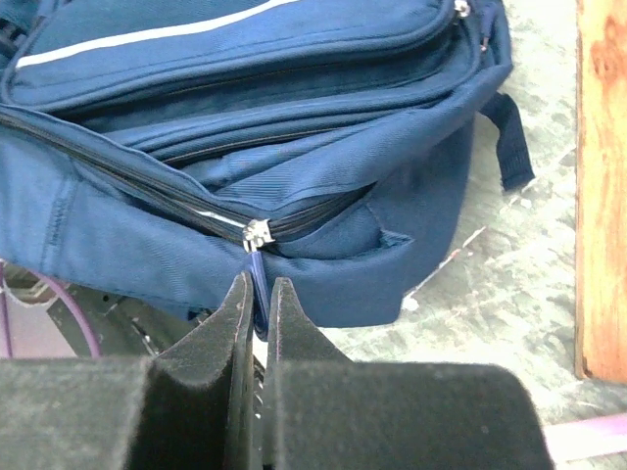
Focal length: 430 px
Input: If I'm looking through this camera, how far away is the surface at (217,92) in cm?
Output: 19.2
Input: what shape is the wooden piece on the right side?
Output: Long, straight-edged plank
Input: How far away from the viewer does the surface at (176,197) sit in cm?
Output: 16.0
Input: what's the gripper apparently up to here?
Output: It seems to be pulling a zipper on a blue bag.
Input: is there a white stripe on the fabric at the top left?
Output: Yes, there is.
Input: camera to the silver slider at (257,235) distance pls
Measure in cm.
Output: 15.3
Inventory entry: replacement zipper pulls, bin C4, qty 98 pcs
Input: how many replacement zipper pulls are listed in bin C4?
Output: The entry lists 98 pcs in bin C4.
